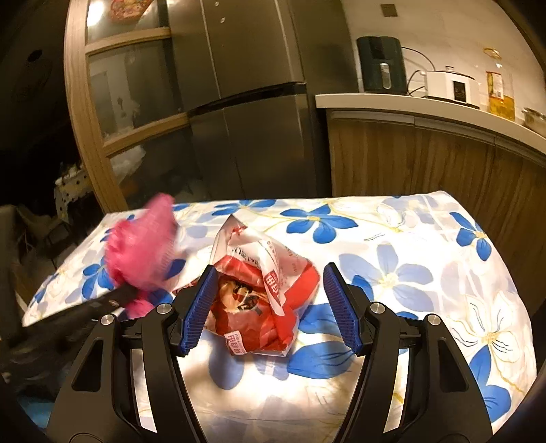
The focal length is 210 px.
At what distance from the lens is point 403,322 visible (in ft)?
0.219

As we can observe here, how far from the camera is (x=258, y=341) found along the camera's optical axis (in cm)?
9.8

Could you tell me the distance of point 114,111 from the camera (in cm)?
72.6

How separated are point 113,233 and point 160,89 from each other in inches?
45.51

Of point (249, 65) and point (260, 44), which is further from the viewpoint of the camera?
point (249, 65)

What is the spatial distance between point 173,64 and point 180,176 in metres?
0.690

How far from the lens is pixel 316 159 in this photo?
70.7 cm

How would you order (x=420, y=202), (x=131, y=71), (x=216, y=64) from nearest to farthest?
(x=420, y=202) < (x=216, y=64) < (x=131, y=71)

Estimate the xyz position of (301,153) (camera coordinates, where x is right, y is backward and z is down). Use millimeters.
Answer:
(102, -659, -207)

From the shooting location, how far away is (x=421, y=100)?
39.8 cm

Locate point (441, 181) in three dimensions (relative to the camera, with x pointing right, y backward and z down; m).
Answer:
(0.544, -0.487, -0.113)

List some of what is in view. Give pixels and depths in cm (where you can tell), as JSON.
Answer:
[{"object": "red-and-white printed plastic bag", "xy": [270, 296], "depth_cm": 10.1}, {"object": "wooden counter", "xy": [409, 102], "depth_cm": 43.0}, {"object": "white cooker", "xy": [449, 85]}, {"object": "oil bottle", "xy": [499, 85]}, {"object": "tablecloth", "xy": [426, 272], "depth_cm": 15.9}, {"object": "steel refrigerator", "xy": [252, 112], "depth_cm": 68.3}]

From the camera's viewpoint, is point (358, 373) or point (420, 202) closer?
point (358, 373)

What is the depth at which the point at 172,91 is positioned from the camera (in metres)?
0.956

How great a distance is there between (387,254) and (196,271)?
7.95 inches

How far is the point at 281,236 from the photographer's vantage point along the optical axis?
231 mm

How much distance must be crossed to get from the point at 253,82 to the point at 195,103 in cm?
41.0

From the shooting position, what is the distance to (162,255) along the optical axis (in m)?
0.165
